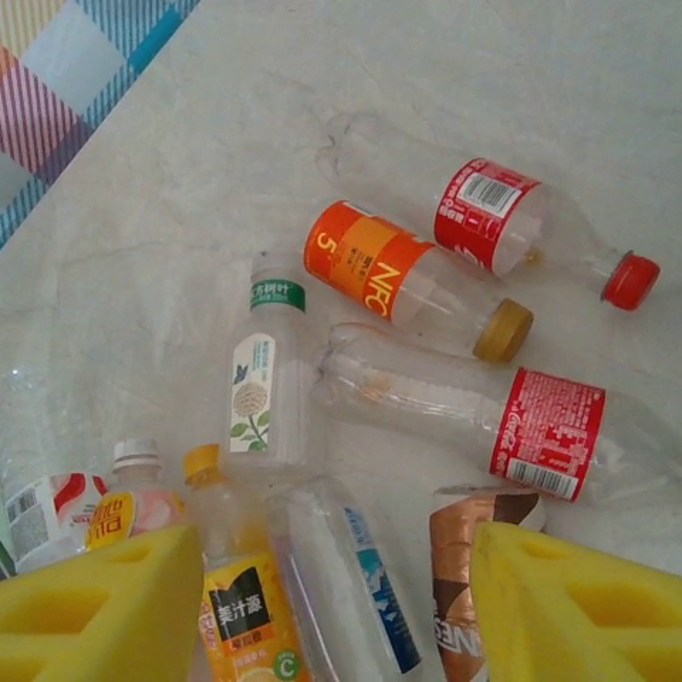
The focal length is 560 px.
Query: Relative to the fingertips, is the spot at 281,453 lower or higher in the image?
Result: Higher.
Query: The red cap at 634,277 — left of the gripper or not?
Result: No.
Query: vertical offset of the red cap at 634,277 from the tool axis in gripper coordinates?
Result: Down 30mm.
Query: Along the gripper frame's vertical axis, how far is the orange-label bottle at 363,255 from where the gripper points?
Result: Down 34mm.
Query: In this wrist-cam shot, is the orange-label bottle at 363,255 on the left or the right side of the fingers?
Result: Right.
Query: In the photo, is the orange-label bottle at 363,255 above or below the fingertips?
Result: Above.
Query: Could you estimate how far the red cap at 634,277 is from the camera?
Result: 305mm.
